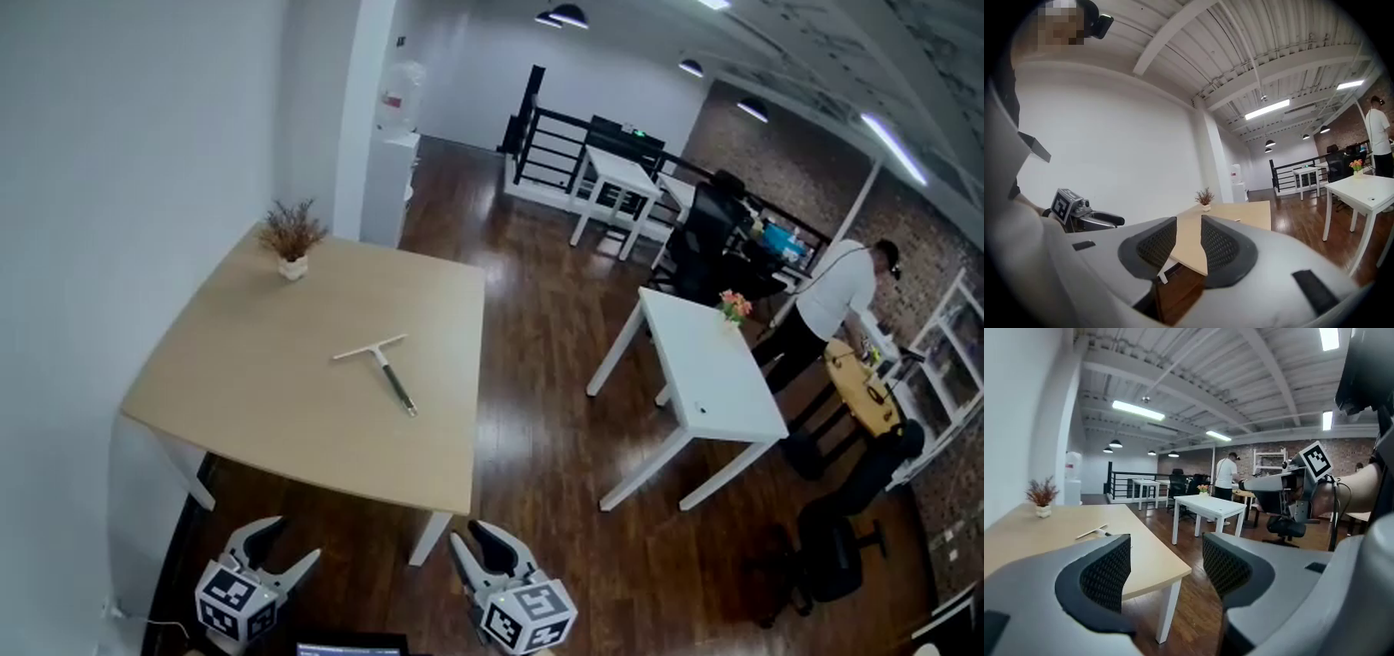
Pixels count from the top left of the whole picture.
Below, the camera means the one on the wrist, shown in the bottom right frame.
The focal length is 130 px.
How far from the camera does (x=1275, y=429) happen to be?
422.4cm

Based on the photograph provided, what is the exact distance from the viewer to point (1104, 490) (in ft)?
16.94

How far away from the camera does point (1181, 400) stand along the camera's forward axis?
2.80 metres

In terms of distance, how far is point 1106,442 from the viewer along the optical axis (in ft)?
15.78

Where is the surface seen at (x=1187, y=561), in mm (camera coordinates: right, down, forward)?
(3, 945, 1692)

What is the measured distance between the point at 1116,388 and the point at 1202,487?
2.88 meters

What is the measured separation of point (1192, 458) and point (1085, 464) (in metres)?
4.98

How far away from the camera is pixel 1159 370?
156.9 cm

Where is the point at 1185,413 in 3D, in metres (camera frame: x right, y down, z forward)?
(-0.033, -2.460, 3.623)

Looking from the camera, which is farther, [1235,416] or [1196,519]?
[1235,416]

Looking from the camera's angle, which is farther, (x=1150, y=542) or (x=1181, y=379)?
(x=1181, y=379)

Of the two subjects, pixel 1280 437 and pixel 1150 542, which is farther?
pixel 1280 437

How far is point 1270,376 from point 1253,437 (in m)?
3.22

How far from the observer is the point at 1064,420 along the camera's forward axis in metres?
0.92

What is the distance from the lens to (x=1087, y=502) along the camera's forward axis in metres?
3.31

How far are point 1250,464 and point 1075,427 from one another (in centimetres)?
604.3

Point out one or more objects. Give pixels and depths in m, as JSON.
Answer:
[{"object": "squeegee", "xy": [1092, 529], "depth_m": 0.617}]

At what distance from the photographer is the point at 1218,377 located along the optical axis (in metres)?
1.86
